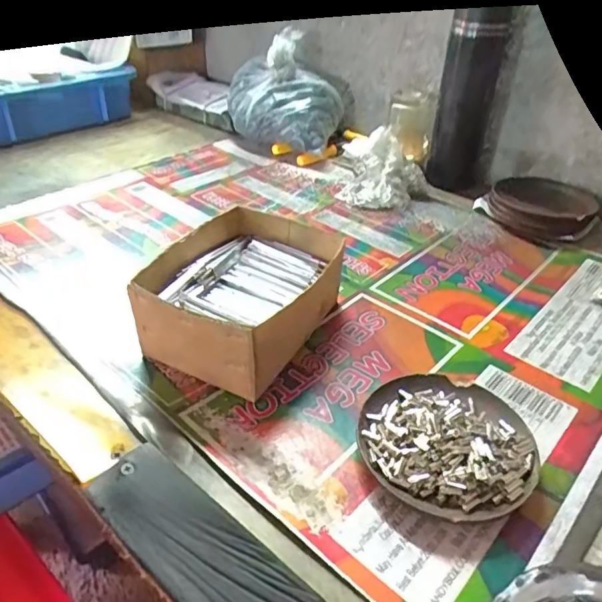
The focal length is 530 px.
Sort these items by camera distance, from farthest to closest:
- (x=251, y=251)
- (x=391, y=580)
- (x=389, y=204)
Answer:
(x=389, y=204), (x=251, y=251), (x=391, y=580)

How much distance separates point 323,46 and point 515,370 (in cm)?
61.4

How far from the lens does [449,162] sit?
2.337 feet

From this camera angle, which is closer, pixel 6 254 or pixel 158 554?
pixel 158 554

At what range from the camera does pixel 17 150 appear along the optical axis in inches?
29.69

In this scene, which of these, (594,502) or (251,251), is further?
(251,251)

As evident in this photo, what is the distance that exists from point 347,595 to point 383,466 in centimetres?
7.8

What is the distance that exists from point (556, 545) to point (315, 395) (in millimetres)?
181

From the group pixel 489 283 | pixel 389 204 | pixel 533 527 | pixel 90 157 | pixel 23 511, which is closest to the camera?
pixel 533 527

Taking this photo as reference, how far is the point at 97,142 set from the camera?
2.639 ft

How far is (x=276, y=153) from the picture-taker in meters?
0.76

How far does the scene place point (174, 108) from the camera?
87.7cm

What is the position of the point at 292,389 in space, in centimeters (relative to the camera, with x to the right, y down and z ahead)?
(-0.7, 6.8, 40.9)

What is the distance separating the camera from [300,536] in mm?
308

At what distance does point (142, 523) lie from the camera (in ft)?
1.01

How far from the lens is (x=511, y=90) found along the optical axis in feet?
2.13

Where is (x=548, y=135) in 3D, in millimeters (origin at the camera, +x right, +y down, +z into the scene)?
(299, -200, 644)

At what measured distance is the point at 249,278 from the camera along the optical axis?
466mm

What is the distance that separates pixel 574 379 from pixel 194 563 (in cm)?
31.5

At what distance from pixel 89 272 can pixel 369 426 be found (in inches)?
14.33

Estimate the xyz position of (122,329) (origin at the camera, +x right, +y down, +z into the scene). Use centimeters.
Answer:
(-20.6, 3.3, 61.5)

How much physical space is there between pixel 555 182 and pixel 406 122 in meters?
0.20

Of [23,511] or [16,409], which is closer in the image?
[16,409]
